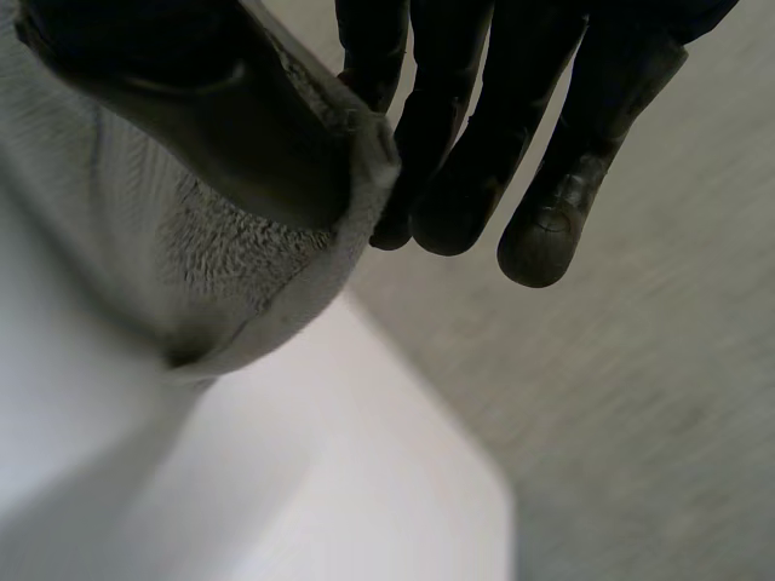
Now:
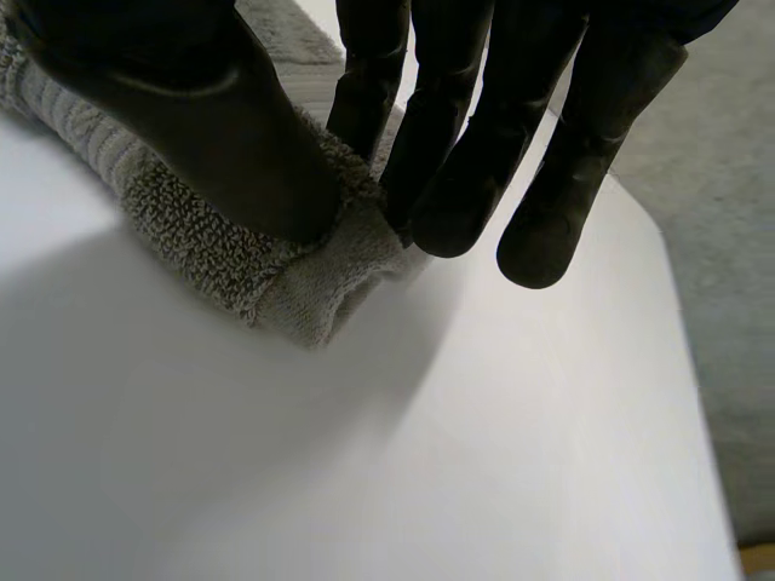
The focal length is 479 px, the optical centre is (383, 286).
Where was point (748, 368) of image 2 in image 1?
out of view
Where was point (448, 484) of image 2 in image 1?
out of view
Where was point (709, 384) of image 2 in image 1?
out of view
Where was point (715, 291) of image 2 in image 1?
[555, 554]
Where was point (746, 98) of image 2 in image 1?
[560, 404]
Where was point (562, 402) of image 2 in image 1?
out of view
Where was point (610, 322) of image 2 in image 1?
out of view
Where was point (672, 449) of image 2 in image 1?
out of view
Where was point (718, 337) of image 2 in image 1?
out of view
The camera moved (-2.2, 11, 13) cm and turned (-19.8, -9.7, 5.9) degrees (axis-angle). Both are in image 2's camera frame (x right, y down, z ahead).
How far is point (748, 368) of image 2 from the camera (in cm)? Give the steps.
Match in image 1: out of view, so can't triangulate
Depth ≈ 66.2 cm
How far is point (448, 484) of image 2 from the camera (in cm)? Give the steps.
Match in image 1: out of view, so can't triangulate
Depth ≈ 14.8 cm
